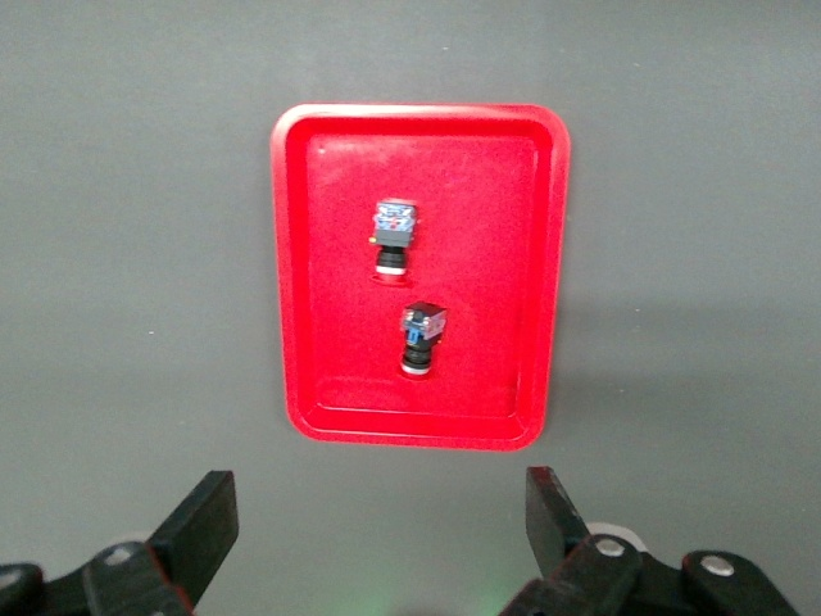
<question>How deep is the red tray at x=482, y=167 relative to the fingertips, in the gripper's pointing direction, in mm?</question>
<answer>Around 315mm forward.</answer>
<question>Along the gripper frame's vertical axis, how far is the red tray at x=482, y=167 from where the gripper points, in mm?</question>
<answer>It's 171mm up.</answer>
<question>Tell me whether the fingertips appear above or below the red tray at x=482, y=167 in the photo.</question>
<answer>The fingertips appear below the red tray at x=482, y=167 in the photo.</answer>
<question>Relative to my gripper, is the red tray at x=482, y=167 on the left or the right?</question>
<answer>Easy: right.</answer>
